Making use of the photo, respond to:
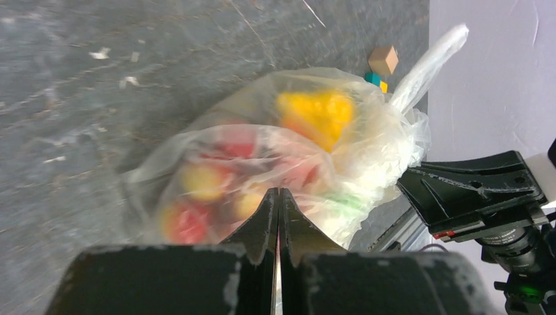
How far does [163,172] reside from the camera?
233 millimetres

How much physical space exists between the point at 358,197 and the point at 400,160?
0.058 meters

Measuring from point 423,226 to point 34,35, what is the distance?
76.8 centimetres

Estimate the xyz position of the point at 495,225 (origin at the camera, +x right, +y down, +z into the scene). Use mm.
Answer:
(198, 62, 261)

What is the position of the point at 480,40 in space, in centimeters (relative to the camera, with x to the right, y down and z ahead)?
(38.9, -23.3, 55.2)

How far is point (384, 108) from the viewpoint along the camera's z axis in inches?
10.18

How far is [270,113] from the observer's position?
271 mm

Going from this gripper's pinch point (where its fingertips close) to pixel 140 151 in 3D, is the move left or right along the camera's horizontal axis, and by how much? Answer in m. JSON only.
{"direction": "left", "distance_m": 0.109}

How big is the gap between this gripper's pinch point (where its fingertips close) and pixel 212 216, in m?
0.082

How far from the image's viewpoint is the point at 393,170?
0.821 feet

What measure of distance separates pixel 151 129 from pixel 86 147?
0.151 ft

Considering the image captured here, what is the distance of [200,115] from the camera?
253 millimetres

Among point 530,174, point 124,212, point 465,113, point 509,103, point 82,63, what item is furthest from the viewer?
point 465,113

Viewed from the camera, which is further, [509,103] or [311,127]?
[509,103]

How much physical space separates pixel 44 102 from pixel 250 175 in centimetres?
14.0

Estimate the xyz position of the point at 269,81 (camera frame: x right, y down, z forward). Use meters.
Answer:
(-0.013, -0.080, 0.294)

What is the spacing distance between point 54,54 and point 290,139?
0.532 feet

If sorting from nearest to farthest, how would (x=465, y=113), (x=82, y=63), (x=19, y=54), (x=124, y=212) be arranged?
(x=19, y=54) → (x=82, y=63) → (x=124, y=212) → (x=465, y=113)

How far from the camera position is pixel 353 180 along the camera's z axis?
22.8cm

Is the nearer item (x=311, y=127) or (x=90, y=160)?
(x=90, y=160)

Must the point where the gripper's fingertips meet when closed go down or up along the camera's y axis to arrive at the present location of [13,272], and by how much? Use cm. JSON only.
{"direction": "down", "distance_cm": 5.4}

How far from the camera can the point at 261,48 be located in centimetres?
28.9

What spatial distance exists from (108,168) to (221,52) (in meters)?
0.137

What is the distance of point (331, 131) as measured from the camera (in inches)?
10.12

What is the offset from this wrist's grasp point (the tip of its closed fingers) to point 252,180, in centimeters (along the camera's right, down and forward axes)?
(-2.0, -0.3, 5.7)

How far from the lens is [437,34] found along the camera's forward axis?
0.605m

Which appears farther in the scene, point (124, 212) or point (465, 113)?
point (465, 113)
